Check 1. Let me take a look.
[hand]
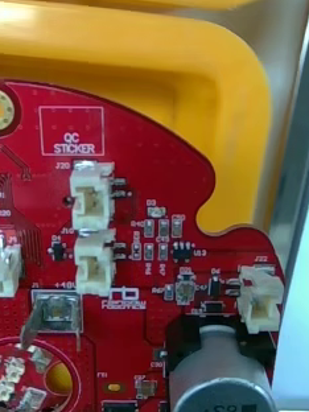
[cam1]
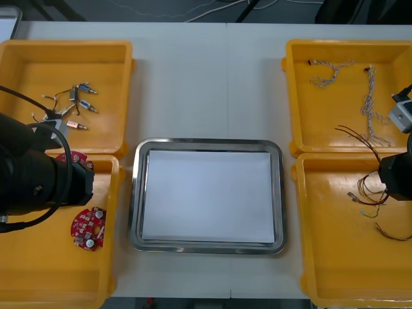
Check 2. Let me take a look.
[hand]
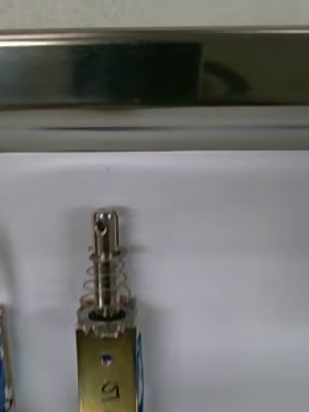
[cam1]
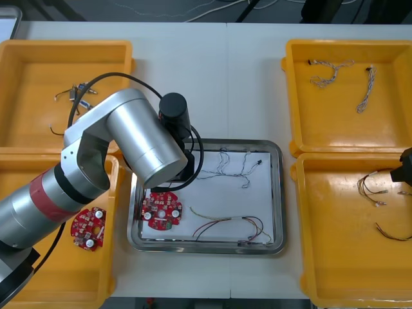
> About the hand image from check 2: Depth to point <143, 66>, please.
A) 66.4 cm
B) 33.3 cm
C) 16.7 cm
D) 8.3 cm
D)
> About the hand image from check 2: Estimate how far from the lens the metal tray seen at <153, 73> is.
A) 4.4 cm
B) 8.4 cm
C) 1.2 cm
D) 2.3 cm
B)
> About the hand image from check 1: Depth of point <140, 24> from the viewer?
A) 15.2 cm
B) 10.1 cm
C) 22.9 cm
A)
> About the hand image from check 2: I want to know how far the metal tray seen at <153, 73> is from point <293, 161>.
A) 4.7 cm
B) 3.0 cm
A)
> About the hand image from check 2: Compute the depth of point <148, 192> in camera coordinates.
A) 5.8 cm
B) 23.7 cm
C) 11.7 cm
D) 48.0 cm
C)
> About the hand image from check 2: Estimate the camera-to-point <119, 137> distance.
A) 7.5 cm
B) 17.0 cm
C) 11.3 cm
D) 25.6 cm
C)
